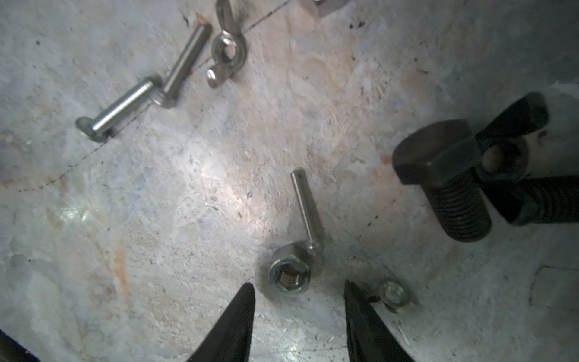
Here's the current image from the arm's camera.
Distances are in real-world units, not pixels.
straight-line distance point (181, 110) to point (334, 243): 90 millimeters
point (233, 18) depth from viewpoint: 82 millimeters
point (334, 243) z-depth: 96 millimeters
